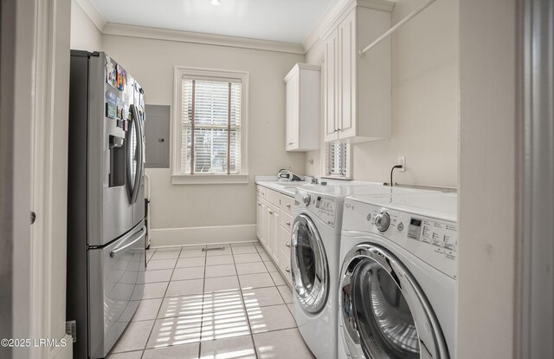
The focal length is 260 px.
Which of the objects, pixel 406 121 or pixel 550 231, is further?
pixel 406 121

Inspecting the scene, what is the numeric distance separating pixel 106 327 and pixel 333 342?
1.28m

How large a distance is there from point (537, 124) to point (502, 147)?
0.05m

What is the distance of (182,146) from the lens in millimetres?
3736

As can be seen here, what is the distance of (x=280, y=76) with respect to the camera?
404 centimetres

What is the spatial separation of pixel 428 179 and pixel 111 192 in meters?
2.08

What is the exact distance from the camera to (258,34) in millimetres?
3688

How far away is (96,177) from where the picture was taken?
1.45 meters

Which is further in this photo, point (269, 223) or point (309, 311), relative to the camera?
point (269, 223)

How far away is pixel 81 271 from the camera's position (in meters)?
1.46

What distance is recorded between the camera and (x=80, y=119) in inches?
57.5

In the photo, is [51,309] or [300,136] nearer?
[51,309]

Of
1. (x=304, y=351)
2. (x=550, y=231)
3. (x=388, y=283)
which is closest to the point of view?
(x=550, y=231)

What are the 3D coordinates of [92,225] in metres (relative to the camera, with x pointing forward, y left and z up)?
(1.44, 1.03, -0.25)

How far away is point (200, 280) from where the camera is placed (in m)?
2.64

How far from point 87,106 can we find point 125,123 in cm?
28

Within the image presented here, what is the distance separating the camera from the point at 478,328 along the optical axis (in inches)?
16.6

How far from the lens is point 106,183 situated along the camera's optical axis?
4.92 feet

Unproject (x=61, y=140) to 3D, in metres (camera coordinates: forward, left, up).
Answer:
(1.33, 1.10, 0.20)

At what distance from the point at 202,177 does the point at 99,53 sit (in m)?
2.43

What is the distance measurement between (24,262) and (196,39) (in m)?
4.04

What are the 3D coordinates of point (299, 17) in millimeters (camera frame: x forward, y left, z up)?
(3262, -277, 2023)

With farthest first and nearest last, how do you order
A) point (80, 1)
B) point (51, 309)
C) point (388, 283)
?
point (80, 1) → point (51, 309) → point (388, 283)
